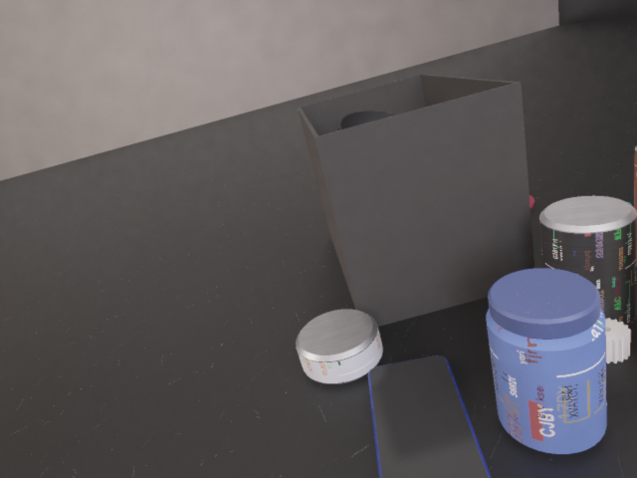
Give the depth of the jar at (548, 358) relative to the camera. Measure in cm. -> That's 28.1 centimeters.
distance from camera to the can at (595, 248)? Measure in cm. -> It's roughly 37.5 centimeters from the lens.
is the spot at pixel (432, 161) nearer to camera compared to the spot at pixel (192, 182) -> yes
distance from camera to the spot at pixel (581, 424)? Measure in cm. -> That's 30.0 centimeters.
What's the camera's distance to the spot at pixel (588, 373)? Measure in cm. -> Somewhere near 28.6 centimeters.
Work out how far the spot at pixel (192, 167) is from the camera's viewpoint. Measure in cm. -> I'd say 176.0 centimeters.
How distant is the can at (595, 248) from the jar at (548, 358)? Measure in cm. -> Looks like 14.4 centimeters.
